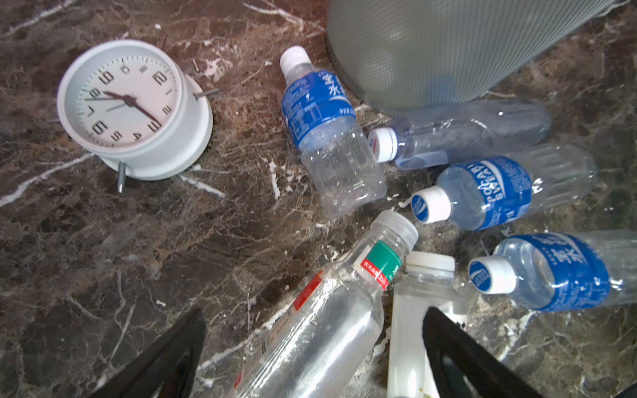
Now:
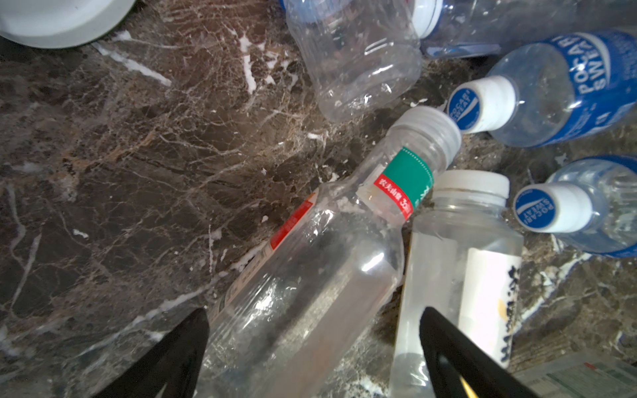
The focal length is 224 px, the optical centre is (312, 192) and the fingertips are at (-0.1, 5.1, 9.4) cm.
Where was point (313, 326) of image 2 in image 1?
[323, 372]
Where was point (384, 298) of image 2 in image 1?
[372, 347]
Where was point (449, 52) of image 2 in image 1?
[412, 162]
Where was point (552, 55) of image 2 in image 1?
[468, 177]
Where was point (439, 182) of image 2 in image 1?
[409, 259]
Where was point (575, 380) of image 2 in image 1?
out of view
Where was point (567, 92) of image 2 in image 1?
[480, 201]
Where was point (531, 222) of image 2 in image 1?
[479, 286]
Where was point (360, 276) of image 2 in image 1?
[355, 331]
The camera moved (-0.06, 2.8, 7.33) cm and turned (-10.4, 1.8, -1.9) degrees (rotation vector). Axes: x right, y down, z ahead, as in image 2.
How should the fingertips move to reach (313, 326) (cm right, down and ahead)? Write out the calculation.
Match in image 1: (323, 372)
Lens distortion: small, but non-square pixels can throw off triangulation
Depth ≈ 10.1 cm
Right of the camera ≈ 0.1 cm
Down from the camera ≈ 5.7 cm
Offset = (right, down, depth) - fingertips = (0.1, 5.7, 10.1) - (-0.1, 5.1, 9.4) = (0.2, 0.6, 0.7) cm
Would closing now pinch that exact spot? yes
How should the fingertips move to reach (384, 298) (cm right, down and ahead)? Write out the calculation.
Match in image 1: (372, 347)
Lens distortion: small
With the camera's turn undone = (372, 347) rotated by (10.4, -1.8, 1.9) degrees = (355, 294)
Parallax in x = 355 - 384 = -29 px
Pixels from centre = 355 - 312 = 43 px
Depth = (focal length × move right - pixels from centre × move ahead) / parallax = (224 × (-0.06) - 43 × 7.33) / (-29) = (-13.44 - 315.19) / (-29) = -328.63 / (-29) = 11.3 cm
Right of the camera ≈ 3.6 cm
Down from the camera ≈ 5.0 cm
Offset = (right, down, depth) - fingertips = (3.6, 5.0, 11.3) - (-0.1, 5.1, 9.4) = (3.7, -0.1, 1.9) cm
Would closing now pinch that exact spot? no
